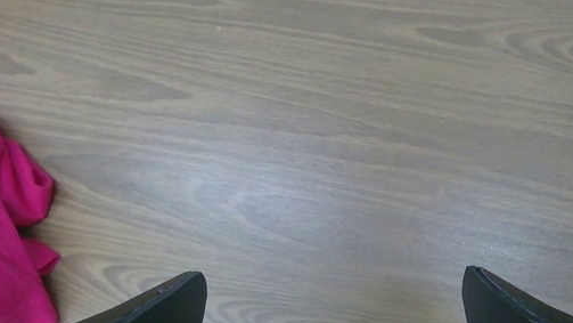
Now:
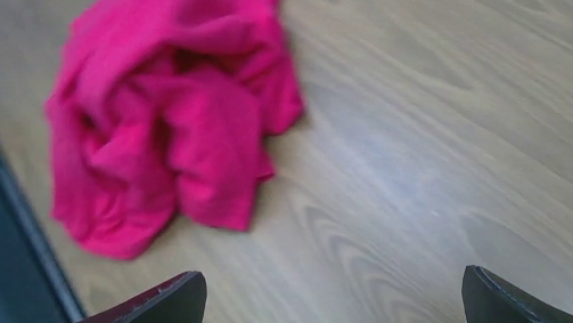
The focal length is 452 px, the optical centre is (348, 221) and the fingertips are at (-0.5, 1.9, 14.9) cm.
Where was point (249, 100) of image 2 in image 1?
out of view
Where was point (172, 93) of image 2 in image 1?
out of view
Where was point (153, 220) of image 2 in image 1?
out of view
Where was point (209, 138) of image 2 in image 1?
out of view
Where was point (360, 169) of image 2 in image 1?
[132, 211]
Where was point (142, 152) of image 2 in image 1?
out of view
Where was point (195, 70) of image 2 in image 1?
out of view
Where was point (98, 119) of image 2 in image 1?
out of view
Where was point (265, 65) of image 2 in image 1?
out of view
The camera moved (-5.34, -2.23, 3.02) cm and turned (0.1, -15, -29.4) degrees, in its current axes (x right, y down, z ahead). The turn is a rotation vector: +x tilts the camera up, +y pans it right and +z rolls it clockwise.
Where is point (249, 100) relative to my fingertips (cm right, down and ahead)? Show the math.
In image 1: out of view, so can't triangulate
Depth: about 31.3 cm
Right of the camera = (x - centre x) * depth / focal length = (249 - 348) * 31.3 / 452 = -6.9 cm
Down from the camera = (y - centre y) * depth / focal length = (100 - 221) * 31.3 / 452 = -8.4 cm
Offset = (right, down, depth) - fingertips = (-6.9, -8.4, 31.3) - (-0.5, 1.9, 14.9) = (-6.4, -10.3, 16.4) cm
Between the fingers? no
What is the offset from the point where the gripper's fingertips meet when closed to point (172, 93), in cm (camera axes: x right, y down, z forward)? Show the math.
In image 1: out of view, so can't triangulate
Depth: about 28.5 cm
Right of the camera = (x - centre x) * depth / focal length = (172 - 348) * 28.5 / 452 = -11.1 cm
Down from the camera = (y - centre y) * depth / focal length = (93 - 221) * 28.5 / 452 = -8.1 cm
Offset = (right, down, depth) - fingertips = (-11.1, -8.1, 28.5) - (-0.5, 1.9, 14.9) = (-10.6, -10.0, 13.6) cm
Between the fingers? no
